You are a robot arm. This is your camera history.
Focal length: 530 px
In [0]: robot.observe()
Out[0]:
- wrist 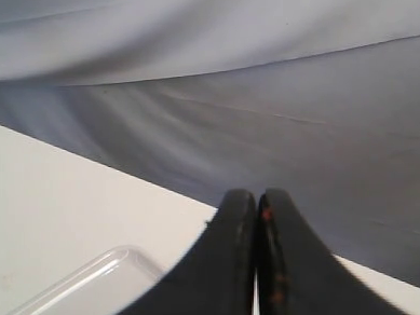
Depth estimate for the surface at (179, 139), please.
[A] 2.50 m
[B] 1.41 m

B

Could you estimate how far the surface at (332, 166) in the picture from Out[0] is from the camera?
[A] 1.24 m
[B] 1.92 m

A

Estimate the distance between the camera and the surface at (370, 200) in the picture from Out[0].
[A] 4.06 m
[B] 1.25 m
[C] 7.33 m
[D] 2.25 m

B

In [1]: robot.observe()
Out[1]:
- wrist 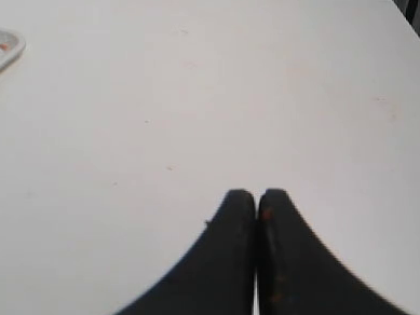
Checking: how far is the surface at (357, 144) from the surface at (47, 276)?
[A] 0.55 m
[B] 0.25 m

B

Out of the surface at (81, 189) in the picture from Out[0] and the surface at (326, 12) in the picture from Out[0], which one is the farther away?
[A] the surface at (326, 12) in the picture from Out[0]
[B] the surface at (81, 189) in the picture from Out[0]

A

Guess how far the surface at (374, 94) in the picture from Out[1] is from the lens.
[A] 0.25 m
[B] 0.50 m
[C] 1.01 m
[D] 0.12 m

B

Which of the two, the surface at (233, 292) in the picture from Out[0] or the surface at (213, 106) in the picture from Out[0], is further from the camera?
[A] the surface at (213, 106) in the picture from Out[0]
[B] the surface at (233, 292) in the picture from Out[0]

A

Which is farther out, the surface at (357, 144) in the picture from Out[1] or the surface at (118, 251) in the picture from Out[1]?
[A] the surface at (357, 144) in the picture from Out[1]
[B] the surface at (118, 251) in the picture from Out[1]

A

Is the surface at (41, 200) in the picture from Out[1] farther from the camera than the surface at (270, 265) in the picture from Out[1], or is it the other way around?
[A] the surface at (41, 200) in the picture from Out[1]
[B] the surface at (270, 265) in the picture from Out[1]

A

